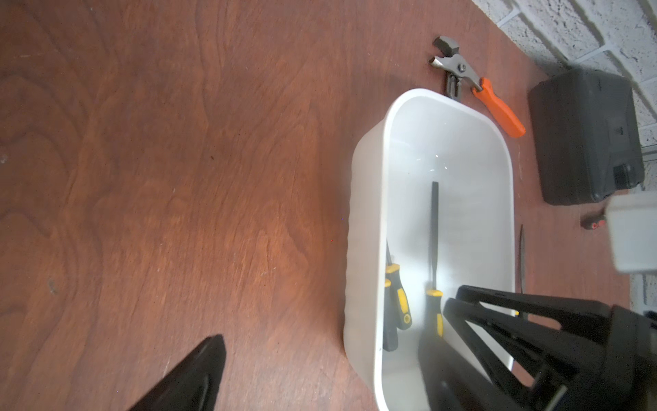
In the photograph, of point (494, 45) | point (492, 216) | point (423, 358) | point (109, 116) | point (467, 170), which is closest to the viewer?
point (423, 358)

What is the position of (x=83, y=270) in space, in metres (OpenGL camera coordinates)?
(-0.151, -0.037, -0.143)

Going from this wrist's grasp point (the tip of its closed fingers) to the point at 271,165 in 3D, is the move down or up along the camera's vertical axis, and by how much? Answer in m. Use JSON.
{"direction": "up", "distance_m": 0.084}

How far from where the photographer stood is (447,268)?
27.2 cm

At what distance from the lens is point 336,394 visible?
0.21 meters

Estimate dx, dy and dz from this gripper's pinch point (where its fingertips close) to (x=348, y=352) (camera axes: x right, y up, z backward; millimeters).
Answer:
(20, -67, -102)

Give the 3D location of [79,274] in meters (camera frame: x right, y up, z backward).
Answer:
(-0.152, -0.039, -0.142)

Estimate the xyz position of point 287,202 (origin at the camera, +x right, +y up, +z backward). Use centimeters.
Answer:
(-3.4, 0.4, -20.2)

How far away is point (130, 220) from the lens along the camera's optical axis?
154 millimetres

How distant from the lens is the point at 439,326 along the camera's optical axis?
254 mm

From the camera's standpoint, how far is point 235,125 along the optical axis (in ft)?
0.62

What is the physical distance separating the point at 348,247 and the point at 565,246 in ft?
1.59

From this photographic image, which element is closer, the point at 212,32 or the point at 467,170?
the point at 212,32

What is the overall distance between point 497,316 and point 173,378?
0.20m

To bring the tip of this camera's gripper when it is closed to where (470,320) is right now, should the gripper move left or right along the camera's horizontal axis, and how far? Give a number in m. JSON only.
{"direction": "right", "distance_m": 0.117}

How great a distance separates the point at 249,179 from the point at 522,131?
423mm

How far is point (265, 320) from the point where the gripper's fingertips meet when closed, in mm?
110

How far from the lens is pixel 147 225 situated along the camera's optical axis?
6.23 inches

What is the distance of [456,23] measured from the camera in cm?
33.0

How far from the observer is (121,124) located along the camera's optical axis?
0.16m

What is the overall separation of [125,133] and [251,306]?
147 millimetres

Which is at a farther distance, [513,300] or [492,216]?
[492,216]

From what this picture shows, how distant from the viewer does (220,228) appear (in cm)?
17.8

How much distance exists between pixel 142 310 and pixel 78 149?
105 millimetres

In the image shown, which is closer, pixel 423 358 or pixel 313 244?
pixel 423 358

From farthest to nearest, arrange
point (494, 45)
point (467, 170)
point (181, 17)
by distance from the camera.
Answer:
point (494, 45) → point (467, 170) → point (181, 17)
